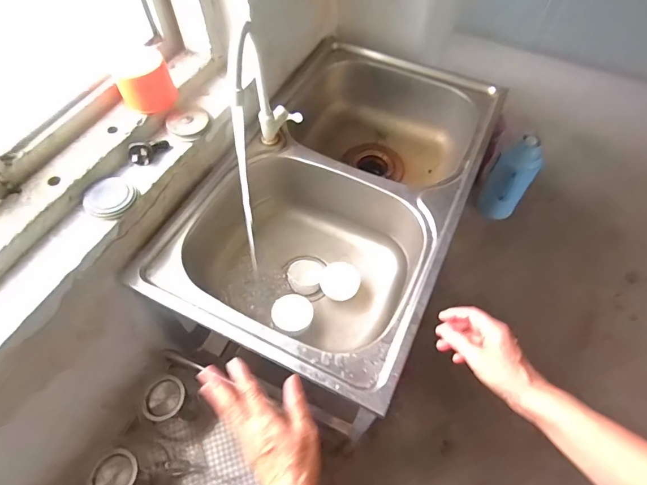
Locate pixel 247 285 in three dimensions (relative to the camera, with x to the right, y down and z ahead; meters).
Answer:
(-0.154, 0.088, 0.809)

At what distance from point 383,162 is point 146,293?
67.7cm

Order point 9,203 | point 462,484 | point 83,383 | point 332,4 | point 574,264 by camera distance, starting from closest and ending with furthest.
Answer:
point 9,203, point 83,383, point 332,4, point 462,484, point 574,264

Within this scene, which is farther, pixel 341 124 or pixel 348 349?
pixel 341 124

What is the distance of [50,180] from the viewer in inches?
24.86

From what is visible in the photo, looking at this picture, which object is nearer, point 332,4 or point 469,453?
point 332,4

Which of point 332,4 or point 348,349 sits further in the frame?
point 332,4

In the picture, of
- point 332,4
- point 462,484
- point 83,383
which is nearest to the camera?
point 83,383

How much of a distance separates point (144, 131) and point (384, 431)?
1168 mm

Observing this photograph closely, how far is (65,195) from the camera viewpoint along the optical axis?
24.65 inches

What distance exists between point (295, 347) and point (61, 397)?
1.305 ft

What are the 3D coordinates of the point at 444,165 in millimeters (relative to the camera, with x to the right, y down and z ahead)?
(308, -195, 1005)

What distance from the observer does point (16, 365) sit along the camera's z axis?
0.576 metres

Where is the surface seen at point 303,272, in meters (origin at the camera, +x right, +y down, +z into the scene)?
(-0.041, 0.064, 0.837)

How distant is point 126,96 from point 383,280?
1.931ft

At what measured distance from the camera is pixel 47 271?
0.587 m

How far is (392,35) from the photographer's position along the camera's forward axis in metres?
1.096

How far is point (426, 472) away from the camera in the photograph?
50.41 inches

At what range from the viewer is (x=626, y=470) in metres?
0.347

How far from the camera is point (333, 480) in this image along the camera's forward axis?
4.312 feet

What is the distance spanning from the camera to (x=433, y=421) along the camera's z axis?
1.302 metres

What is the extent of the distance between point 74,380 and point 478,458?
3.765 ft
